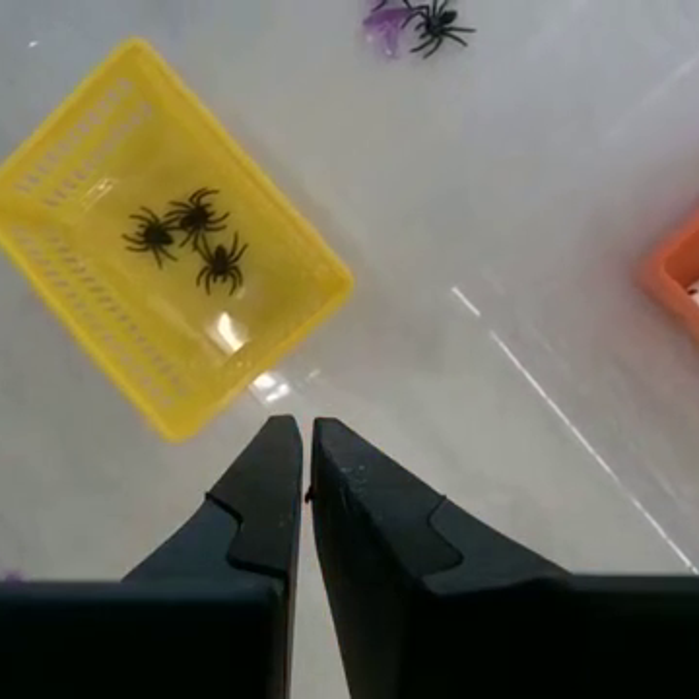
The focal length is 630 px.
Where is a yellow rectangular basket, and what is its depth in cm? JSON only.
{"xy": [129, 146], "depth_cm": 33.0}
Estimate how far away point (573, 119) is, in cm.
31.0
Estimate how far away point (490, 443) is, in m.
0.328
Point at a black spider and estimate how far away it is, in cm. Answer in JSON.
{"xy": [218, 270], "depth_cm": 33.6}
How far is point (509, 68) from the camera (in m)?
0.312
